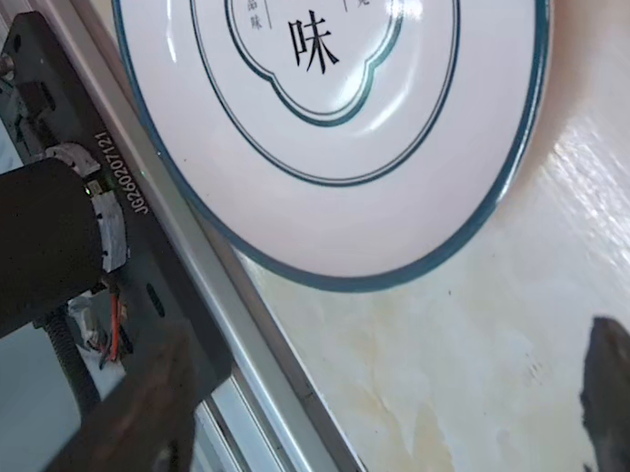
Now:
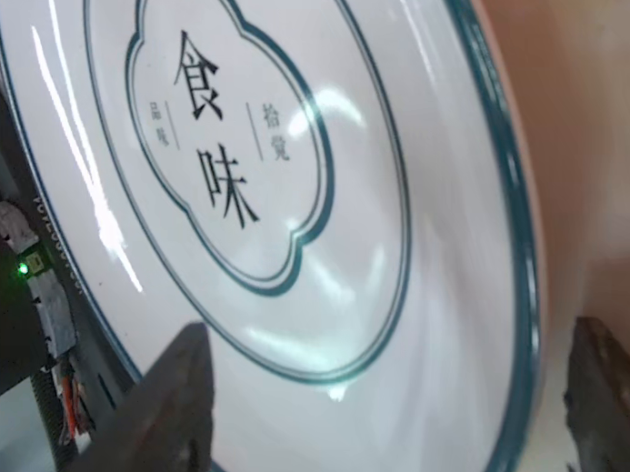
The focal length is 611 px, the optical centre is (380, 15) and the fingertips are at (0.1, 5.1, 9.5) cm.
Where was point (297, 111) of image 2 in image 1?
out of view
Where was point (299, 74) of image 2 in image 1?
out of view
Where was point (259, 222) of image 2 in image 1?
[338, 63]
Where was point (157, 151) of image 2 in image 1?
[248, 36]
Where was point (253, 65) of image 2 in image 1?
out of view
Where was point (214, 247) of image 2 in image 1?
[290, 100]
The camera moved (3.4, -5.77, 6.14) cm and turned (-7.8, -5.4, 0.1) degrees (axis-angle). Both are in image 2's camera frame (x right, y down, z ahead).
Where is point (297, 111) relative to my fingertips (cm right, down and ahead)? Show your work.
Match in image 1: out of view, so can't triangulate
Depth ≈ 12.0 cm
Right of the camera = (x - centre x) × depth / focal length = (297 - 380) × 12.0 / 611 = -1.6 cm
Down from the camera = (y - centre y) × depth / focal length = (111 - 15) × 12.0 / 611 = 1.9 cm
Offset = (right, down, depth) - fingertips = (-1.6, 1.9, 12.0) - (0.1, 5.1, 9.5) = (-1.7, -3.2, 2.5) cm
Between the fingers? no
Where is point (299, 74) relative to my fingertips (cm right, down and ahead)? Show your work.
Match in image 1: out of view, so can't triangulate
Depth ≈ 11.7 cm
Right of the camera = (x - centre x) × depth / focal length = (299 - 380) × 11.7 / 611 = -1.6 cm
Down from the camera = (y - centre y) × depth / focal length = (74 - 15) × 11.7 / 611 = 1.1 cm
Offset = (right, down, depth) - fingertips = (-1.6, 1.1, 11.7) - (0.1, 5.1, 9.5) = (-1.7, -4.0, 2.2) cm
Between the fingers? no
